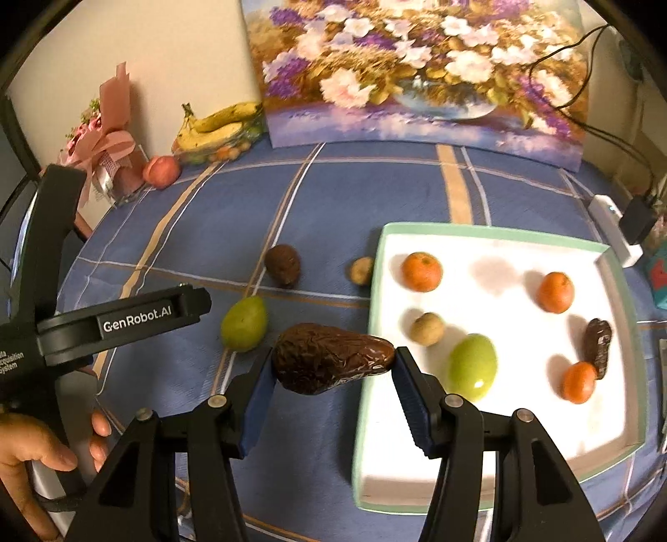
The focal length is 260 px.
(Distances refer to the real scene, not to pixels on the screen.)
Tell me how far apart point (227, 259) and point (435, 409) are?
27.1cm

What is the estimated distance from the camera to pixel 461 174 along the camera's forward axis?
28.8 centimetres

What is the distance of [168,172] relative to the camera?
425mm

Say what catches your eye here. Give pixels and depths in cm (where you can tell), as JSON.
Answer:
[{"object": "green fruit", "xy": [244, 323], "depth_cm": 19.8}, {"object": "brown fruit", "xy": [284, 265], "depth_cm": 23.1}, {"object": "large wrinkled brown date", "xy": [332, 359], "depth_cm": 10.5}, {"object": "small tan fruit", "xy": [361, 270], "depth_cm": 21.9}, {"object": "flower painting", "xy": [417, 71]}, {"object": "white tray", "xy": [492, 242], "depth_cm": 21.4}]

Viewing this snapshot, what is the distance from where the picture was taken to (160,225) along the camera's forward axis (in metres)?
0.358

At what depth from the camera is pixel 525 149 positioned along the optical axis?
0.290m

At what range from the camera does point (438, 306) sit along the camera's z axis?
0.204 meters

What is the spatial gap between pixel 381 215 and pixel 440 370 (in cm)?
17.3

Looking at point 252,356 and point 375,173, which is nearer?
point 252,356

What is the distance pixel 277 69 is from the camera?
30.4 centimetres

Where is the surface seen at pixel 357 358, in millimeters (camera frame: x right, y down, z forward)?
(11, 31, 107)

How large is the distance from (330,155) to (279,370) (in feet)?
1.151

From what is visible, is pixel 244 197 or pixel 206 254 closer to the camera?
pixel 206 254

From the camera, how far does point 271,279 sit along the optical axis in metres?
0.254

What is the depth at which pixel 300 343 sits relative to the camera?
0.108 meters

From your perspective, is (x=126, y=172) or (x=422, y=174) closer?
(x=422, y=174)

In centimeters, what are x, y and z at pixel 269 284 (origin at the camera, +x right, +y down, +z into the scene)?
(-6.3, -0.2, 25.1)

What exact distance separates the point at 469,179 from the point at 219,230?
0.339 meters
